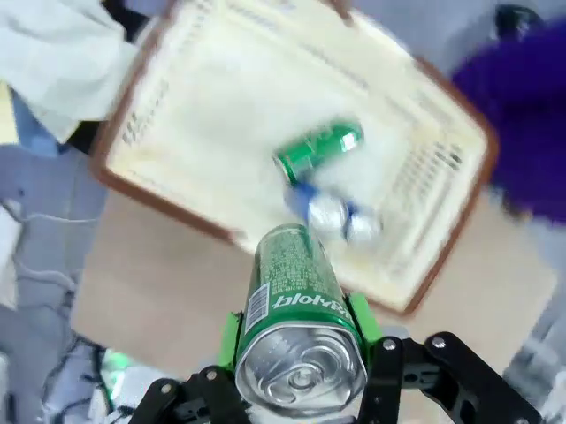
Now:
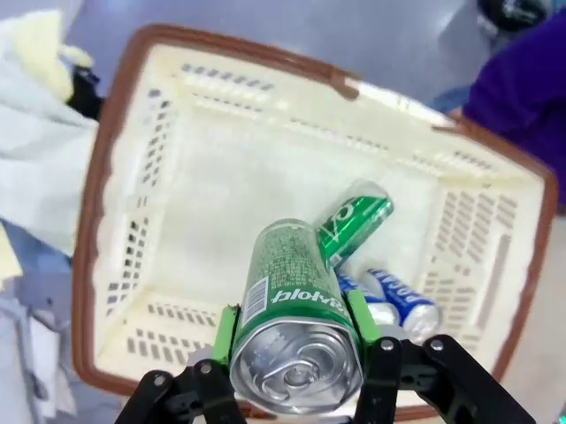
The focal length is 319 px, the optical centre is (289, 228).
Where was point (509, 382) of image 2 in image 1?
hidden
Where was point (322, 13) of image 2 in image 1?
out of view
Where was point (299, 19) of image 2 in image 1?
out of view
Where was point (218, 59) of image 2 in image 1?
out of view
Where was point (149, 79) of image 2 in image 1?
out of view
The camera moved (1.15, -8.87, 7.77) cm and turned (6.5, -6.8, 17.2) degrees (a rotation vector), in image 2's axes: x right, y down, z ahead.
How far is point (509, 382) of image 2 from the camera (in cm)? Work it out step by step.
Same point in image 1: hidden, so can't triangulate
Estimated depth ≈ 52.9 cm
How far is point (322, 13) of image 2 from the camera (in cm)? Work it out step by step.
Same point in image 1: out of view, so can't triangulate
Estimated depth ≈ 102.3 cm
